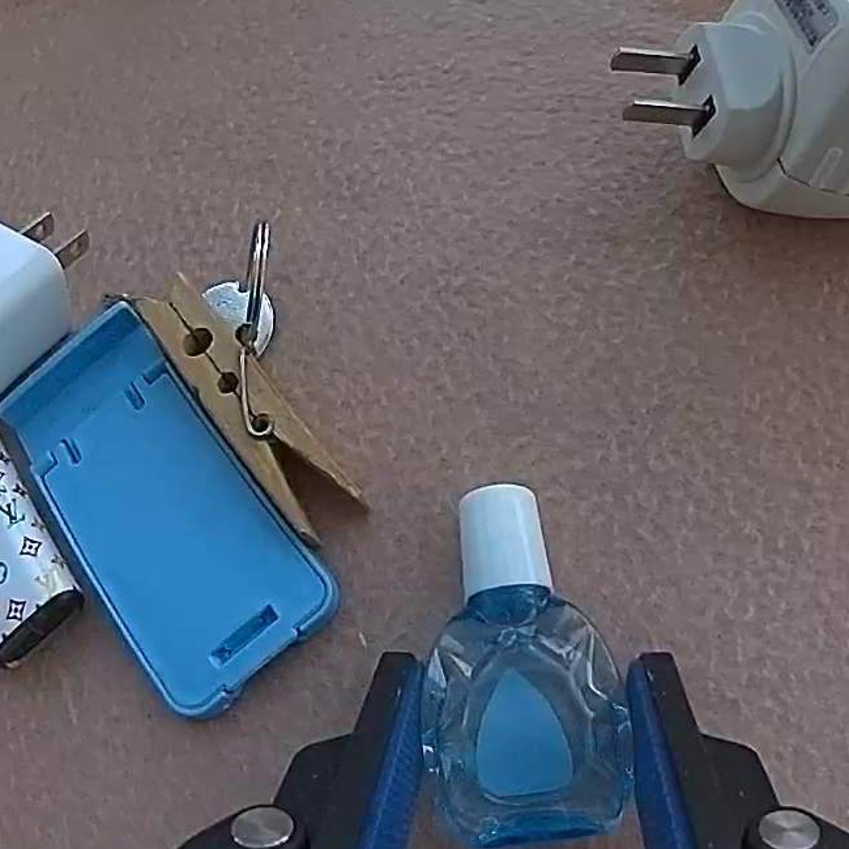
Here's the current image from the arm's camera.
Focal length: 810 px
### Give your best guess for how wide the white cap is. (in centimetres) Return JSON.
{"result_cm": 1.3}

### What distance separates the blue case located at (x=167, y=525) from the white cap located at (x=502, y=519)? (in centimetres) Return JSON.
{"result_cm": 6.0}

